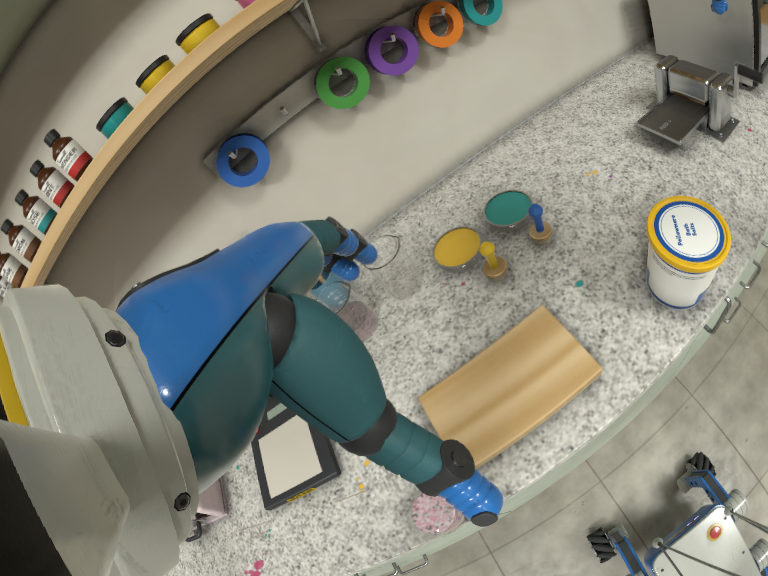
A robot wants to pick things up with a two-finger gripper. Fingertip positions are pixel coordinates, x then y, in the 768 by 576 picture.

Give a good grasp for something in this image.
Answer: [[478, 263], [503, 252]]

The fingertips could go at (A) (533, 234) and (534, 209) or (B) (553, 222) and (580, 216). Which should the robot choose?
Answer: A

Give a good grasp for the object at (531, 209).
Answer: [[525, 224], [551, 217]]

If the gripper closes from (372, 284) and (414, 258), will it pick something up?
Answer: Yes

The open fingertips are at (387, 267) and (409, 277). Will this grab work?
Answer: Yes

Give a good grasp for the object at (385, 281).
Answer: [[375, 286], [414, 250]]

